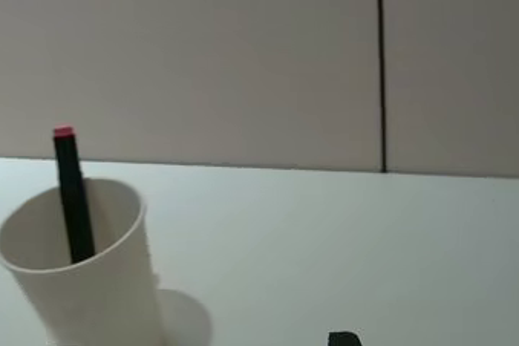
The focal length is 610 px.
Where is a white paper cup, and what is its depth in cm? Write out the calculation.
Position in the image: (95, 303)
Opposite edges: (27, 294), (154, 275)
Size in the image = √((154 − 27)² + (294 − 275)²) = 128 px
Real size ≈ 7.4 cm
Distance = focal length × real size ÷ size in the image = 610 × 7.4 ÷ 128 = 35.3 cm
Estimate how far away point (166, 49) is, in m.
0.526
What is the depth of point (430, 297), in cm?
40.0
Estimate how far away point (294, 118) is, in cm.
51.9
